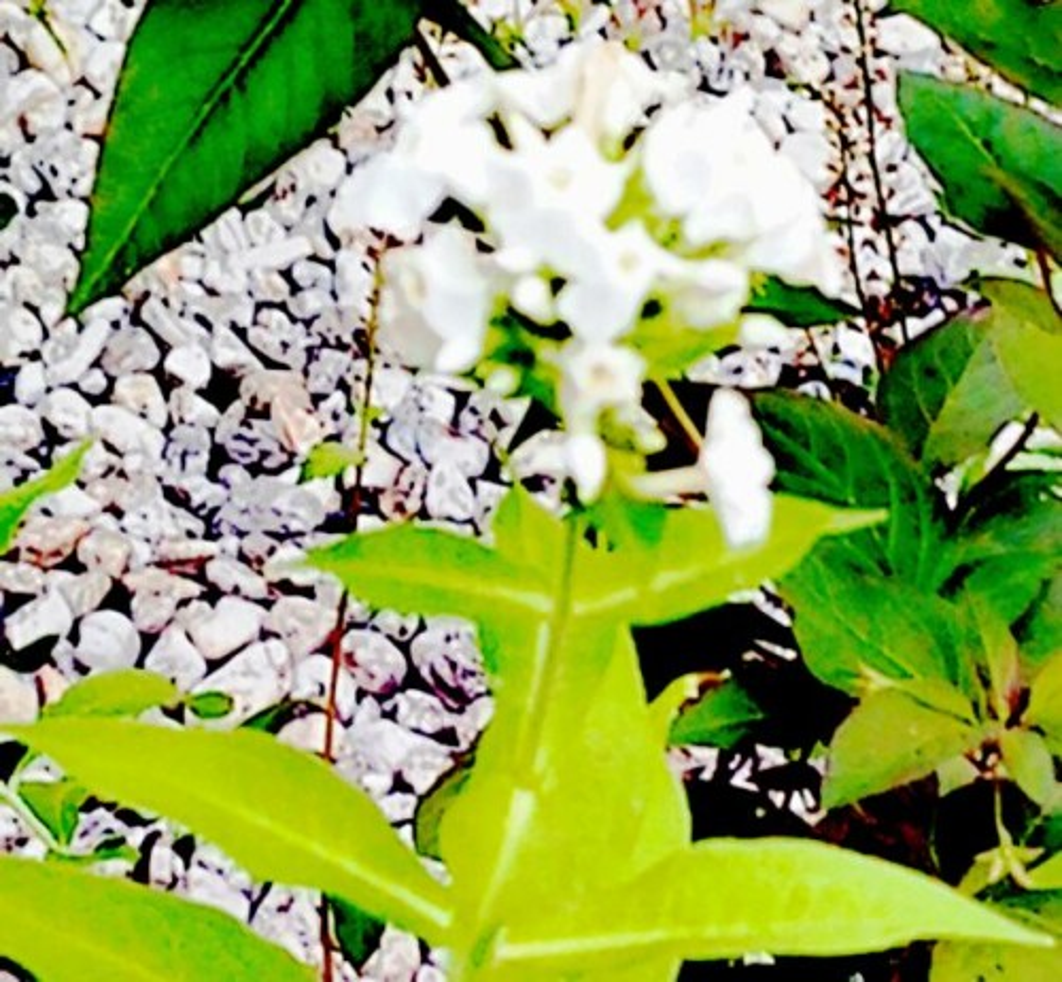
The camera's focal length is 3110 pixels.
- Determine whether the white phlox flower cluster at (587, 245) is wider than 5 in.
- no
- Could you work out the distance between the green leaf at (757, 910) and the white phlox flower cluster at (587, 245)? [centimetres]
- approximately 10.6 cm
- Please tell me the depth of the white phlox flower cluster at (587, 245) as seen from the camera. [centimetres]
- approximately 46.2 cm
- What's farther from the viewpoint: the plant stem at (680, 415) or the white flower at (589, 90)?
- the plant stem
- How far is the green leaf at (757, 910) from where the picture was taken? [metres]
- approximately 0.479 m
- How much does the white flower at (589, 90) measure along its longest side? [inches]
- approximately 1.2 in
